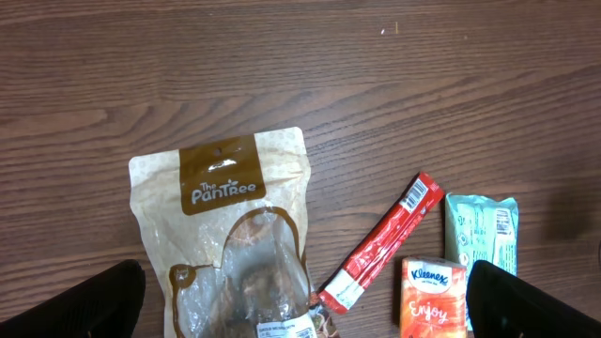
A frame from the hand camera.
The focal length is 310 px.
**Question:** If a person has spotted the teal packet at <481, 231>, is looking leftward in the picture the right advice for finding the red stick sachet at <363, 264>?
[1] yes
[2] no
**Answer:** 1

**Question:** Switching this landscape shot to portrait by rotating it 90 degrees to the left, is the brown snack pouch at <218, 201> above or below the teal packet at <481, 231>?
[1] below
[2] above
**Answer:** 1

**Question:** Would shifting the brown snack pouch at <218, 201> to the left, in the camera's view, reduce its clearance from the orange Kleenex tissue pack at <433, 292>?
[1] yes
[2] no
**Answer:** 2

